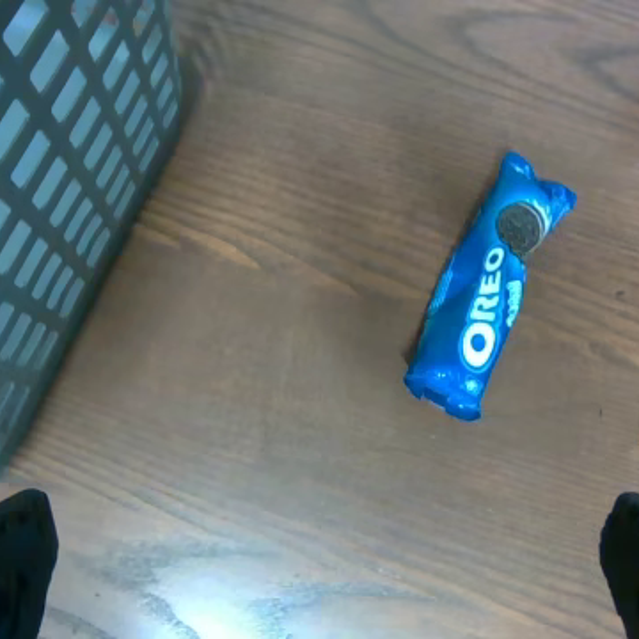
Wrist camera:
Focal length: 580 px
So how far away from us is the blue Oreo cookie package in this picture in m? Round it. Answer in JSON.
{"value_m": 0.38}
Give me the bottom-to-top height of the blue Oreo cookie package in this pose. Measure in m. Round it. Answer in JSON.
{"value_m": 0.04}
